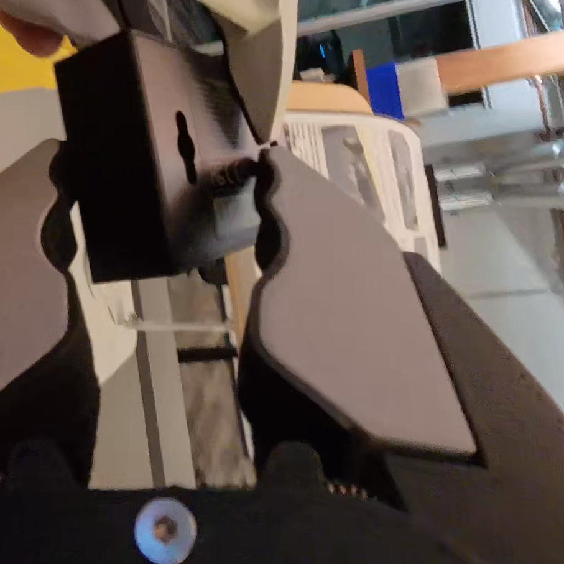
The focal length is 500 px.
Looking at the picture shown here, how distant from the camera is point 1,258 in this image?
0.078m

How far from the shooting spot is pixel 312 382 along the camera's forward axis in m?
0.074

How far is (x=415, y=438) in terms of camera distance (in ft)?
0.236

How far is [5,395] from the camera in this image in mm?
62

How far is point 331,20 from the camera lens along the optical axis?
3925 millimetres

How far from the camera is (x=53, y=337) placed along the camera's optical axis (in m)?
0.070

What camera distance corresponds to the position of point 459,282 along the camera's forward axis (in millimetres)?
4949

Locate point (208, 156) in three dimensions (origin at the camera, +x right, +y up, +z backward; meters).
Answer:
(-0.019, 0.032, -0.120)

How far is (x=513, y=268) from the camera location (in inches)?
192.73

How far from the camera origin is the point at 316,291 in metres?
0.087
